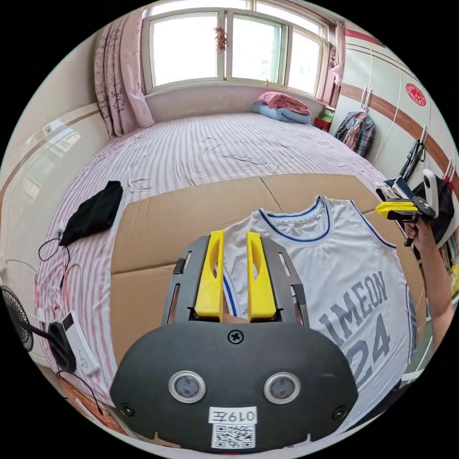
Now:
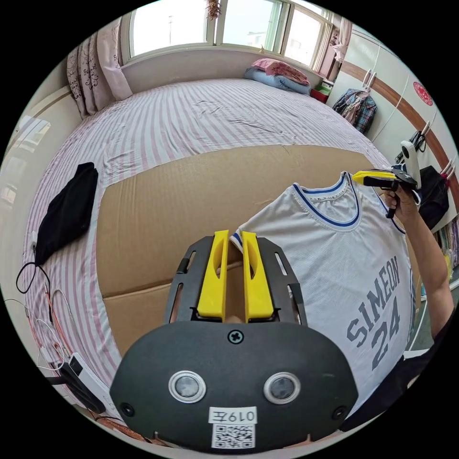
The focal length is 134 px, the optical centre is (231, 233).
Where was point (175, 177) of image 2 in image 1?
[175, 201]
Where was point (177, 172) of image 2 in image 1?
[176, 197]
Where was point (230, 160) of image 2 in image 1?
[213, 190]
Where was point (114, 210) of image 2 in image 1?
[132, 218]
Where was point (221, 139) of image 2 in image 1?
[213, 172]
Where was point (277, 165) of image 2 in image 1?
[248, 193]
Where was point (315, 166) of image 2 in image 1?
[286, 191]
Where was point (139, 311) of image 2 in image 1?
[135, 282]
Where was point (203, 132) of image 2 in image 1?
[202, 167]
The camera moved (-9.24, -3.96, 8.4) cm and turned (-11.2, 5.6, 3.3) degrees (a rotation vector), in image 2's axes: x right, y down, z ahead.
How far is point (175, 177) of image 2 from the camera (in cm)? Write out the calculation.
Match in image 1: (175, 201)
Lens distortion: too large to triangulate
Estimated depth ≈ 23.1 cm
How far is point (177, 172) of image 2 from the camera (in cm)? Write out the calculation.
Match in image 1: (176, 197)
Lens distortion: too large to triangulate
Estimated depth ≈ 23.5 cm
